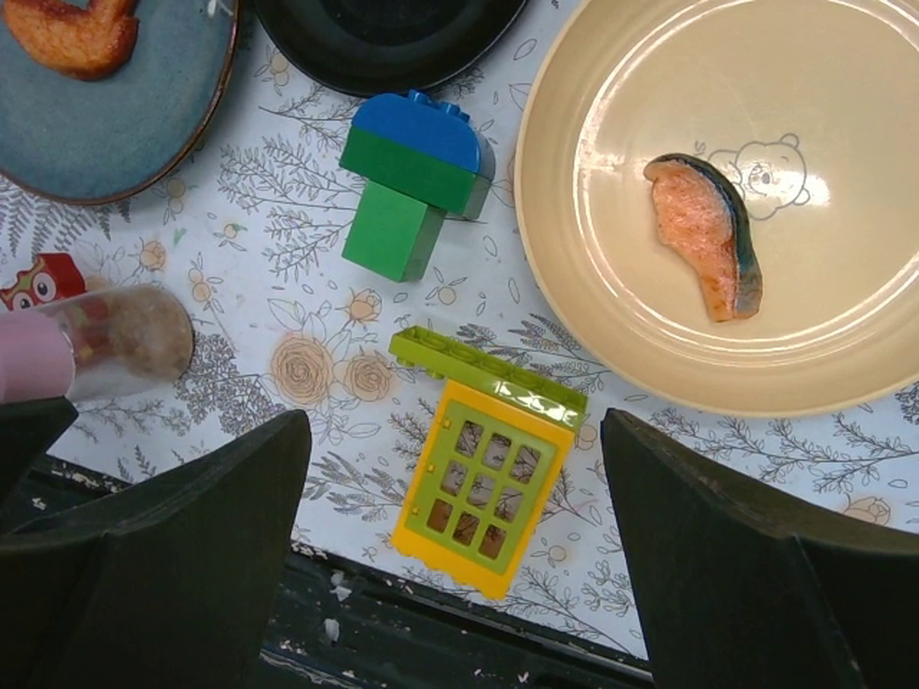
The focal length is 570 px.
- A card covers exactly one half of the image, left or right. Which half must it be if the part of the blue plate at pixel (81, 142) is hidden?
= left
- If the robot grabbed at the view's centre and missed the blue plate at pixel (81, 142), which way should the next attempt move, left or right?
= left
- Which way must the camera pan, right or left, for the cream plate at pixel (793, 94) to leave the frame without ever passing the middle?
= left
